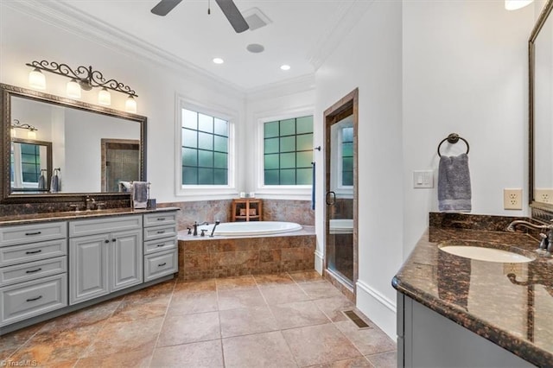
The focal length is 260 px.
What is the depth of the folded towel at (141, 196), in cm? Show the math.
Edges: (140, 181), (140, 208)
True size ≈ 31.8 cm
Size in pixels = 208 - 181 = 27 px
Depth = focal length · true size / size in pixels = 260 · 31.8 / 27 = 306.2 cm
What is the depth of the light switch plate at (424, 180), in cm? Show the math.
Edges: (413, 179), (433, 179)
True size ≈ 13.8 cm
Size in pixels = 433 - 413 = 20 px
Depth = focal length · true size / size in pixels = 260 · 13.8 / 20 = 179.4 cm
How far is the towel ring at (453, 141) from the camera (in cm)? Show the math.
Edges: (437, 147), (470, 147)
True size ≈ 21.1 cm
Size in pixels = 470 - 437 = 33 px
Depth = focal length · true size / size in pixels = 260 · 21.1 / 33 = 166.2 cm
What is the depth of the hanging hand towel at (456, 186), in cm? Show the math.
Edges: (454, 155), (454, 212)
True size ≈ 35.1 cm
Size in pixels = 212 - 155 = 57 px
Depth = focal length · true size / size in pixels = 260 · 35.1 / 57 = 160.1 cm
